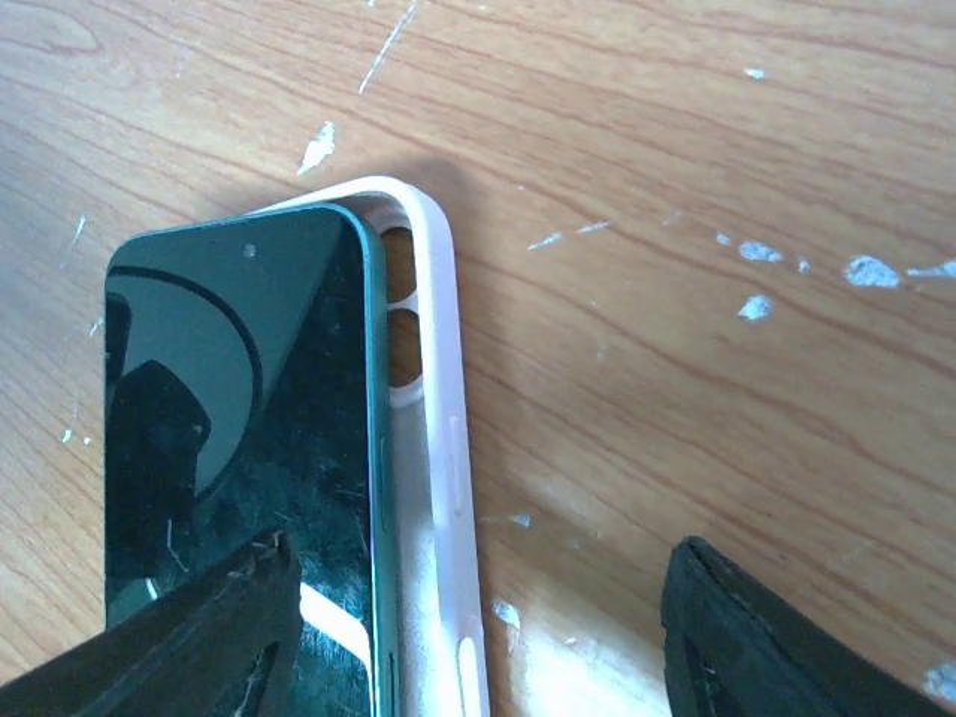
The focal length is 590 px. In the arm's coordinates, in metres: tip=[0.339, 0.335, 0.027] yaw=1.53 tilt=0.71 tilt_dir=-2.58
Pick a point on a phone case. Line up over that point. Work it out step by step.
Phone case: pixel (442, 671)
Where the gripper would land: (525, 533)
Gap right in the image ~ -0.015 m
Gap up in the image ~ -0.027 m
Image right, in the arm's axes = (cos(yaw), sin(yaw)) = (cos(1.53), sin(1.53)) = (0.041, 0.999)
Image up, in the arm's axes = (-sin(yaw), cos(yaw)) = (-0.999, 0.041)
Move = gap right * image right + gap up * image up = -0.015 * (0.041, 0.999) + (-0.027) * (-0.999, 0.041) = (0.026, -0.016) m
New position = tip + move = (0.339, 0.335) + (0.026, -0.016) = (0.365, 0.319) m
Length of the move = sqrt(0.026**2 + (-0.016)**2) = 0.031 m
Lined up before moving (within 0.02 m)? 0.031 >= 0.02, so no
